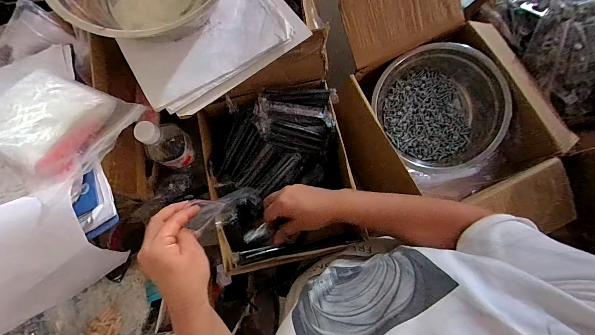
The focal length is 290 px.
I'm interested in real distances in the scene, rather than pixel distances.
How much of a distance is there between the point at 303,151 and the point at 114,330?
0.492 metres

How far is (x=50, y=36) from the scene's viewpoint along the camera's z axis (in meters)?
0.471

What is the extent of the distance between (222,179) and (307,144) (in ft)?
0.567

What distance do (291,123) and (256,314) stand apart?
2.397ft

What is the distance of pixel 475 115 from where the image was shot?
61.9cm

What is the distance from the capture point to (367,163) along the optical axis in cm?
57.8

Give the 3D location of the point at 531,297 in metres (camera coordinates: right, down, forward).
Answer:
(0.190, 0.106, 0.236)

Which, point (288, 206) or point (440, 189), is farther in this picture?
point (440, 189)

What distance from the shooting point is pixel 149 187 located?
1.666ft

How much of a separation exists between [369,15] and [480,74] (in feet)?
0.885

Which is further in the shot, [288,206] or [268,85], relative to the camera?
[268,85]

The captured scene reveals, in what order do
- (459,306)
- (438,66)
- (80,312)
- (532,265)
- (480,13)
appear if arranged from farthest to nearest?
(480,13) > (438,66) > (80,312) > (532,265) > (459,306)

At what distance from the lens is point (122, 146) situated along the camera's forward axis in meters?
0.431

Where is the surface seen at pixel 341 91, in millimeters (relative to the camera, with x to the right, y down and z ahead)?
(90, -154, 591)

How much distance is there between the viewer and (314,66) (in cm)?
50.4

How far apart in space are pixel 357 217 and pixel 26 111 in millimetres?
469

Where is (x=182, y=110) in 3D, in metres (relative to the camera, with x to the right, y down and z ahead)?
(-0.159, -0.078, 0.399)

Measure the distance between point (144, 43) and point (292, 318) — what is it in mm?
410

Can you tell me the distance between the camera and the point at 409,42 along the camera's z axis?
22.65 inches

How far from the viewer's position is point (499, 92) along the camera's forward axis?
573mm

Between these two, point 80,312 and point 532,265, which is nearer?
point 532,265

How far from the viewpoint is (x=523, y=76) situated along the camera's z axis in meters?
0.602

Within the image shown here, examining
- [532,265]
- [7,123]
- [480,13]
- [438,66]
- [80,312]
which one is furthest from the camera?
[480,13]
